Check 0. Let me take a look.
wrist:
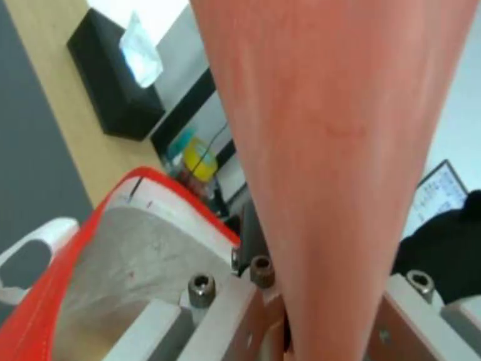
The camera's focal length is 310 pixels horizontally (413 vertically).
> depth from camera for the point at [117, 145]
around 0.72 m
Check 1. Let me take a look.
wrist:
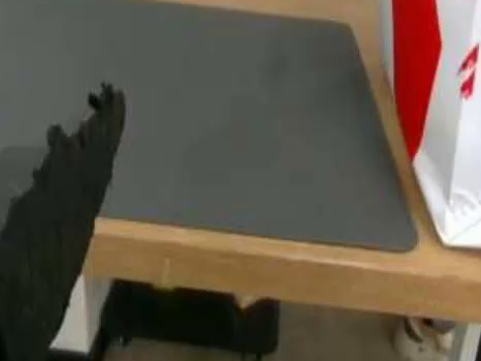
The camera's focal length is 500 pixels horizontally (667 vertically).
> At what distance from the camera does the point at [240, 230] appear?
around 0.28 m
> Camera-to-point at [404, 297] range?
around 0.26 m
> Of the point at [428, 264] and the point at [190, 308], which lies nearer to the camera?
the point at [428, 264]
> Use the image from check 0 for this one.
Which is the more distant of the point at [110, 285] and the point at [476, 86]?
the point at [476, 86]
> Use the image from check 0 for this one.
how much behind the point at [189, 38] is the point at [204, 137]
around 0.35 m
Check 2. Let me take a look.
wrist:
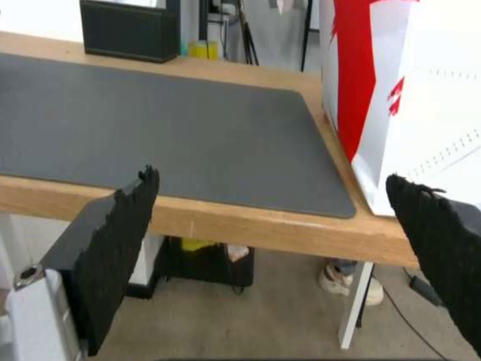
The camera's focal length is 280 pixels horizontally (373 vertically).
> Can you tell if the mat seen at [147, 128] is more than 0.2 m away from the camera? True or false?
true
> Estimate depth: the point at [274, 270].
around 1.39 m
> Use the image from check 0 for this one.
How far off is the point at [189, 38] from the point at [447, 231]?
around 0.79 m
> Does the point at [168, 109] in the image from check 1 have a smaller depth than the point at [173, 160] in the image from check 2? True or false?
false
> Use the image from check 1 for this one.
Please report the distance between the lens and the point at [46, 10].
around 0.57 m
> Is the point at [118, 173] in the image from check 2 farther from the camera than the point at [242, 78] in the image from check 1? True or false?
false
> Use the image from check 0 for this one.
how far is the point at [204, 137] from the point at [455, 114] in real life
around 1.94 m
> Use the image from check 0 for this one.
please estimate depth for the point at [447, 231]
around 0.74 m
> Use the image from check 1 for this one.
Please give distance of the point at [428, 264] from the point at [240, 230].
around 0.10 m
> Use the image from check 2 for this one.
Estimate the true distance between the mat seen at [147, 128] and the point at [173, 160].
around 0.09 m
